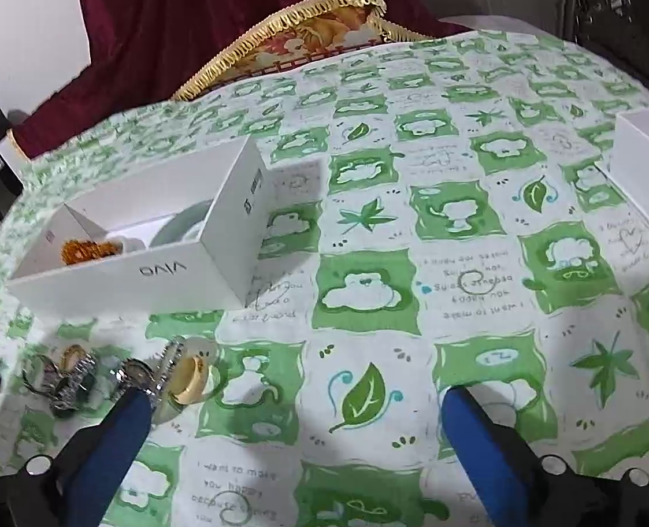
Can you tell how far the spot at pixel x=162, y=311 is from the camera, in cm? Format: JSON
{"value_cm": 17.3}
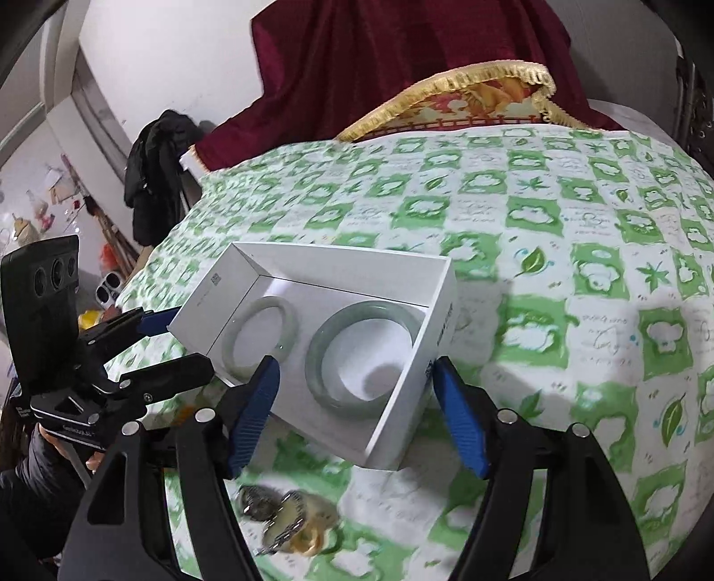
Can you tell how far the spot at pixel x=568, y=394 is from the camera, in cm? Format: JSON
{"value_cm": 9.4}
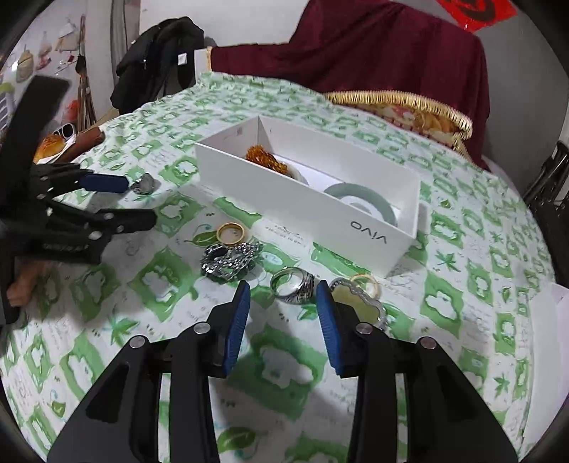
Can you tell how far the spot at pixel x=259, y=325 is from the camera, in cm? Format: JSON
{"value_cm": 11.9}
